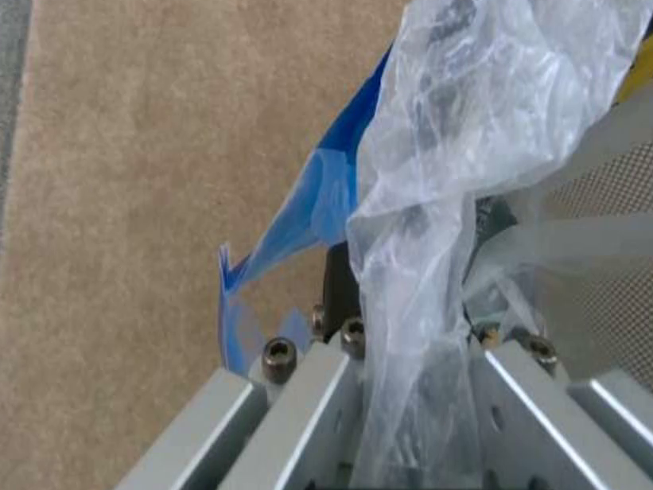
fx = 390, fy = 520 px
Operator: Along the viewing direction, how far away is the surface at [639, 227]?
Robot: 19.3 centimetres.
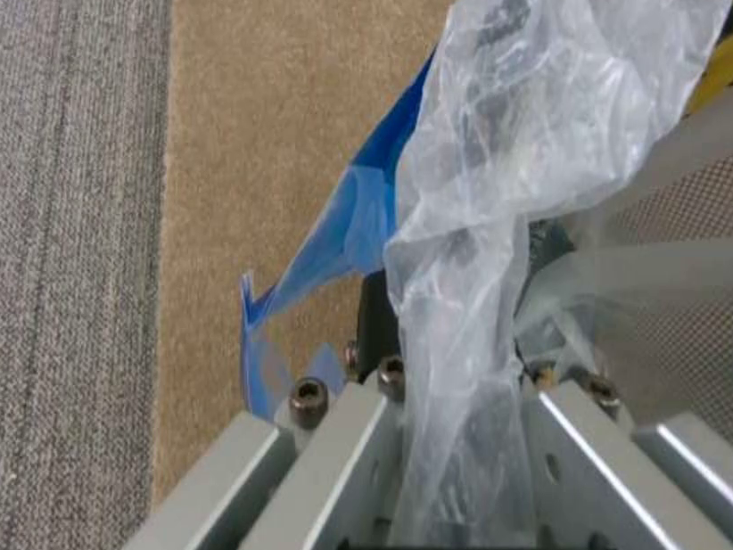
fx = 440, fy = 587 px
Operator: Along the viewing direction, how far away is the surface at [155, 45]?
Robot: 46.8 centimetres.
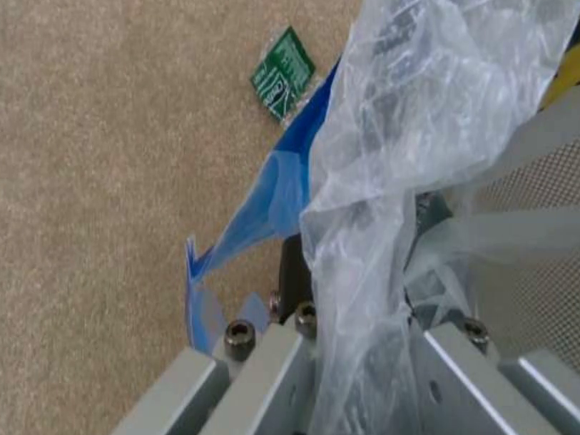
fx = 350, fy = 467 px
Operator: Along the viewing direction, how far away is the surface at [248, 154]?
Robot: 39.8 centimetres.
